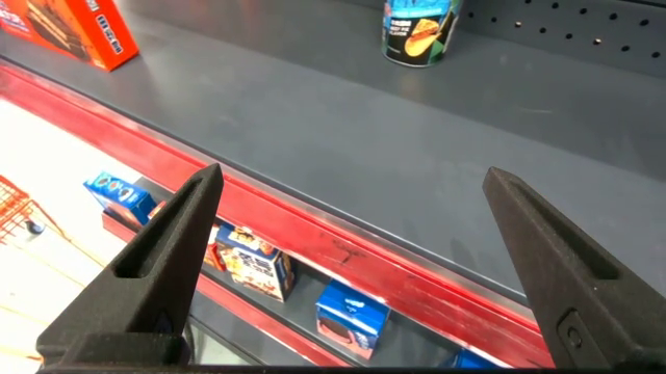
### For this image, determine the depth of the grey shelf board at x=343, y=135. I need it in cm. Roughly is fine. Write numbers in words.
twenty-seven centimetres

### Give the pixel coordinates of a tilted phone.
can't see any tilted phone

